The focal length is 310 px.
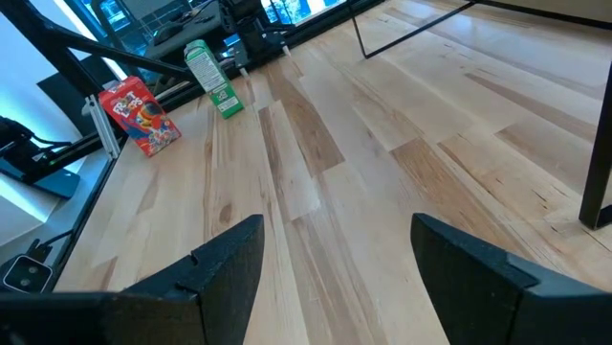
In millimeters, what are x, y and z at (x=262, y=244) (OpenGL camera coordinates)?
(-16, -24, -103)

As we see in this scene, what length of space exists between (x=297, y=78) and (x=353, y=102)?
0.587ft

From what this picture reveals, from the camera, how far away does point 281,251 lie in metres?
0.29

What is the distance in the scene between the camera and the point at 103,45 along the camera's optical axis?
632 millimetres

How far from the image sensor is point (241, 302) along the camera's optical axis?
0.08m

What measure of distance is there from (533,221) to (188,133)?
1.809 ft

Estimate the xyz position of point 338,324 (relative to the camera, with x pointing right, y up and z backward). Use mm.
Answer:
(20, -110, -225)

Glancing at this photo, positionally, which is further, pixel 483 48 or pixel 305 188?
pixel 483 48

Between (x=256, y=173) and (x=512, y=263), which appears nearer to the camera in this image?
(x=512, y=263)

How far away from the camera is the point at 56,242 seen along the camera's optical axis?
0.46 m

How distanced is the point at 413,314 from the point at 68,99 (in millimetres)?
3216

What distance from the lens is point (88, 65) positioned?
2.296 feet

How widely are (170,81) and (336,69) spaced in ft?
1.72

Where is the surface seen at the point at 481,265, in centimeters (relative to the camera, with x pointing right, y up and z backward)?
(3.7, -2.0, -6.7)

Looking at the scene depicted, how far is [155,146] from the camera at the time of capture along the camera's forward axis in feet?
1.89

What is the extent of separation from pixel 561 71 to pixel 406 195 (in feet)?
0.72

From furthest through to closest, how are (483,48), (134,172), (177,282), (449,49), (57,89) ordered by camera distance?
(57,89)
(134,172)
(449,49)
(483,48)
(177,282)

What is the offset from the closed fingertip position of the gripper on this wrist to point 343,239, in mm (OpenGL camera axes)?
(18, -41, -167)

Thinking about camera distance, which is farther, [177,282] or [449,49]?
[449,49]

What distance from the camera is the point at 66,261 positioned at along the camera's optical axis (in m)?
0.43

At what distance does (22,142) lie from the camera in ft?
2.33

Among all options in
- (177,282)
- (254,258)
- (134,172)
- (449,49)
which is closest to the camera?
(177,282)

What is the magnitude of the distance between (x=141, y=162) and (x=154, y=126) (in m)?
0.08

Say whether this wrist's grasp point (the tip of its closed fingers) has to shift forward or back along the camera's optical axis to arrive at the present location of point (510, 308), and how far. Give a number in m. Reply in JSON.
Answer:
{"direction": "back", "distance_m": 0.050}

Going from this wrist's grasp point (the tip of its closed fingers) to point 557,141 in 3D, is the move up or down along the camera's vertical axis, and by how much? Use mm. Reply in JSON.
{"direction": "up", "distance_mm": 45}

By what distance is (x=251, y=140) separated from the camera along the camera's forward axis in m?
0.47

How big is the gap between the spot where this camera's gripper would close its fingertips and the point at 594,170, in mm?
171
